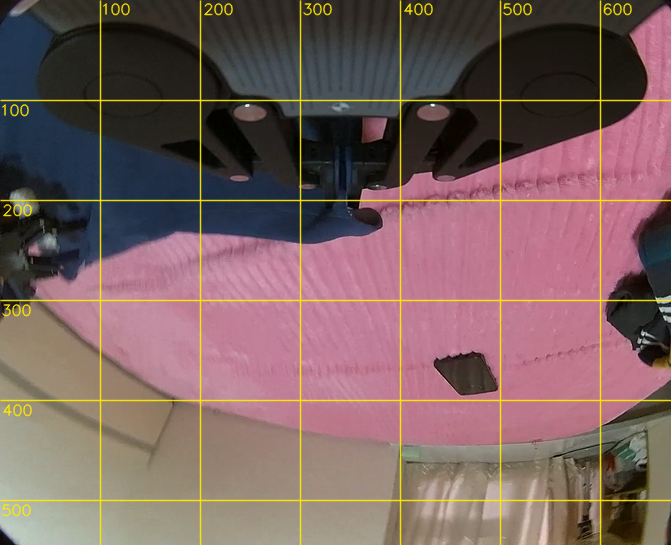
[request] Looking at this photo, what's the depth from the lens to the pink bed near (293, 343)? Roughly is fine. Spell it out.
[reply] forty-five centimetres
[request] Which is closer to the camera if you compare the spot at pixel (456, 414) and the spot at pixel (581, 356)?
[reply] the spot at pixel (581, 356)
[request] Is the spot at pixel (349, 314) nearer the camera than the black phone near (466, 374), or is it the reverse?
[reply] the spot at pixel (349, 314)
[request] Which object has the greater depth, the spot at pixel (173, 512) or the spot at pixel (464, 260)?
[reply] the spot at pixel (173, 512)
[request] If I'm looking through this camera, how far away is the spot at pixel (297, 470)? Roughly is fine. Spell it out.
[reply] one hundred seven centimetres
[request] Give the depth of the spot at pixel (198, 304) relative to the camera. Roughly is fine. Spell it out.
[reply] forty-one centimetres
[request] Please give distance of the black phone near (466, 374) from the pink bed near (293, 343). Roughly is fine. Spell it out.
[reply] twenty-seven centimetres
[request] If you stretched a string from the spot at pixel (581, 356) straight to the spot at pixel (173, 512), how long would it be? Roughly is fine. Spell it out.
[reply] one hundred sixty-four centimetres
